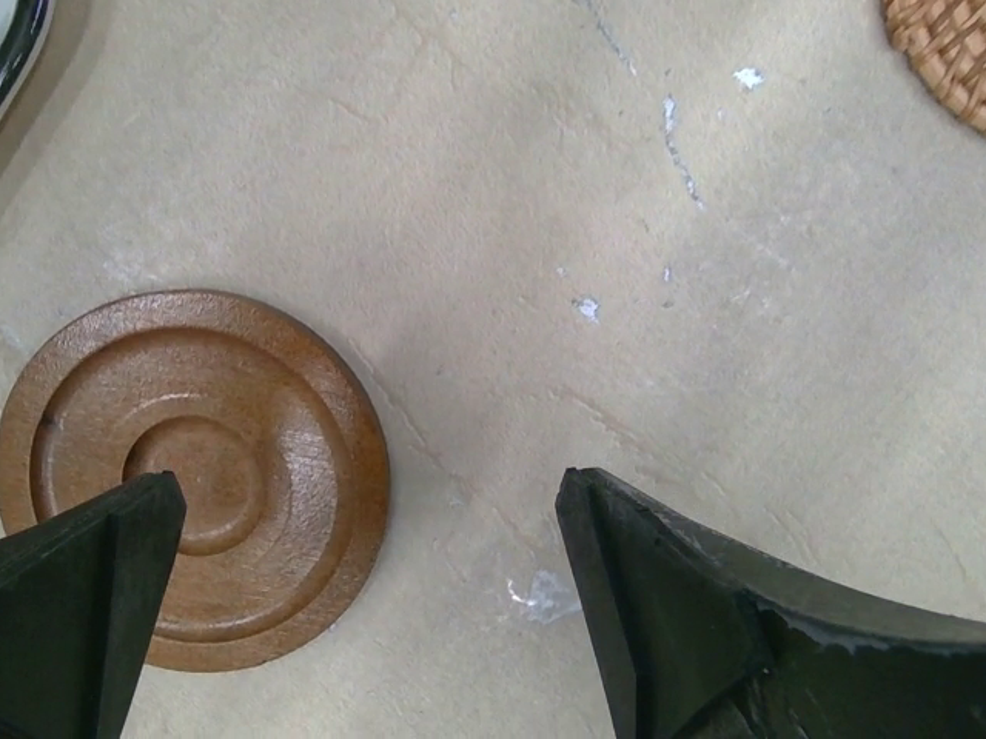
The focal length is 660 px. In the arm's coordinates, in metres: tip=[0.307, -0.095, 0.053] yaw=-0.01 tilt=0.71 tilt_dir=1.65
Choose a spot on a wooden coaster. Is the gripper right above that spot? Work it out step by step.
Wooden coaster: pixel (187, 384)
Going straight down, the gripper lands at: (386, 453)
Error right in the image ≈ -0.055 m
Error up in the image ≈ 0.018 m
Image right, in the arm's axes = (cos(yaw), sin(yaw)) = (cos(-0.01), sin(-0.01)) = (1.000, -0.010)
Image up, in the arm's axes = (-sin(yaw), cos(yaw)) = (0.010, 1.000)
Move = error right * image right + error up * image up = -0.055 * (1.000, -0.010) + 0.018 * (0.010, 1.000) = (-0.055, 0.019) m
Goal = tip + move = (0.307, -0.095) + (-0.055, 0.019) = (0.252, -0.076) m
Distance to move = sqrt((-0.055)^2 + 0.019^2) = 0.058 m
Lined up (within 0.02 m)? 0.058 >= 0.02, so no
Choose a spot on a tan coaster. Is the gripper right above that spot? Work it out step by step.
Tan coaster: pixel (975, 42)
Going straight down, the gripper lands at: (386, 453)
Error right in the image ≈ 0.146 m
Error up in the image ≈ 0.106 m
Image right, in the arm's axes = (cos(yaw), sin(yaw)) = (cos(-0.01), sin(-0.01)) = (1.000, -0.010)
Image up, in the arm's axes = (-sin(yaw), cos(yaw)) = (0.010, 1.000)
Move = error right * image right + error up * image up = 0.146 * (1.000, -0.010) + 0.106 * (0.010, 1.000) = (0.147, 0.105) m
Goal = tip + move = (0.307, -0.095) + (0.147, 0.105) = (0.454, 0.010) m
Distance to move = sqrt(0.147^2 + 0.105^2) = 0.181 m
Lined up (within 0.02 m)? 0.181 >= 0.02, so no
